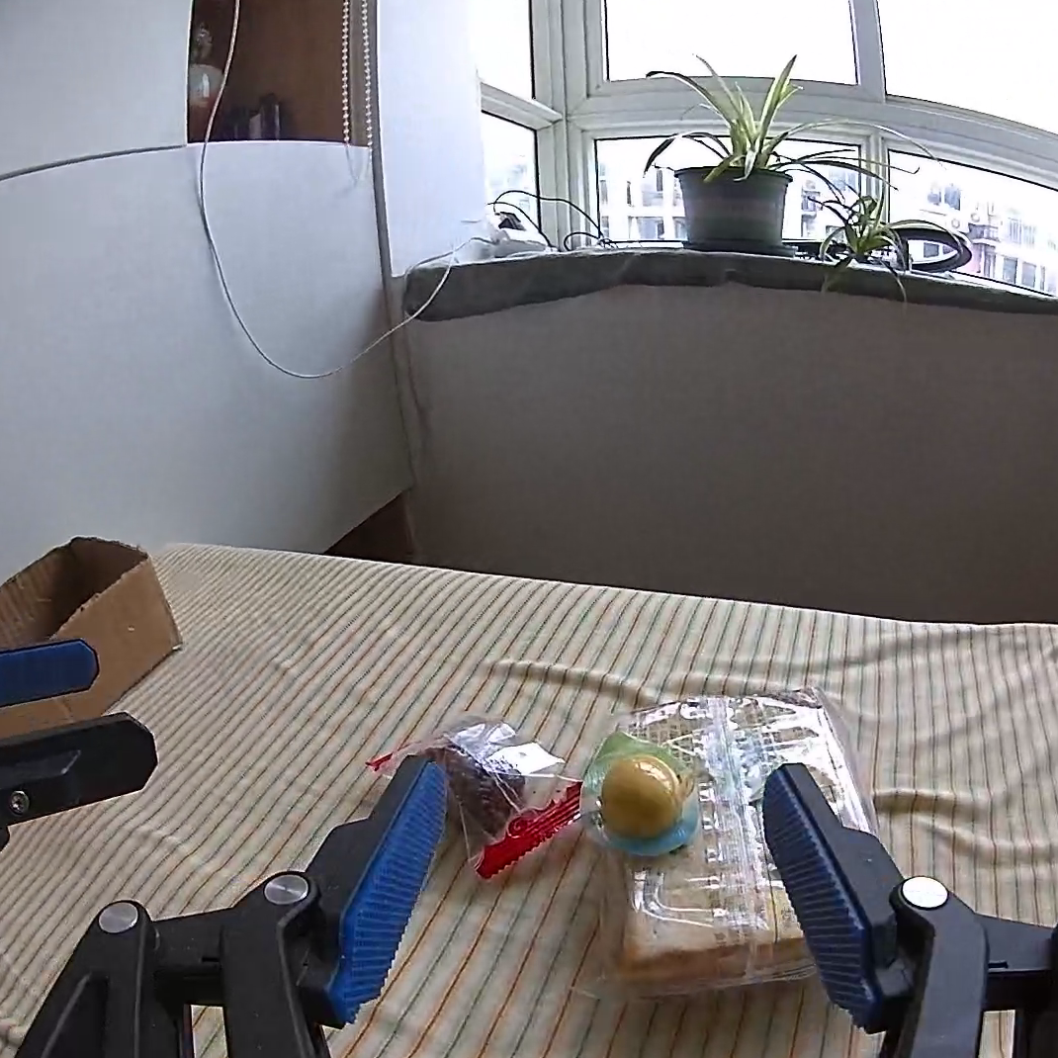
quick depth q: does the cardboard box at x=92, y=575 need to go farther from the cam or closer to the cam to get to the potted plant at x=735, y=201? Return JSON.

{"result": "farther"}

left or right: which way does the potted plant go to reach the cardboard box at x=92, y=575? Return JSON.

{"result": "left"}

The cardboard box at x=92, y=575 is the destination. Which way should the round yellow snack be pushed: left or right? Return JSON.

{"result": "left"}

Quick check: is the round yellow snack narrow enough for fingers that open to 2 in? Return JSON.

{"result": true}

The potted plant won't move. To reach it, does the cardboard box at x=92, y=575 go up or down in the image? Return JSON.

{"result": "up"}

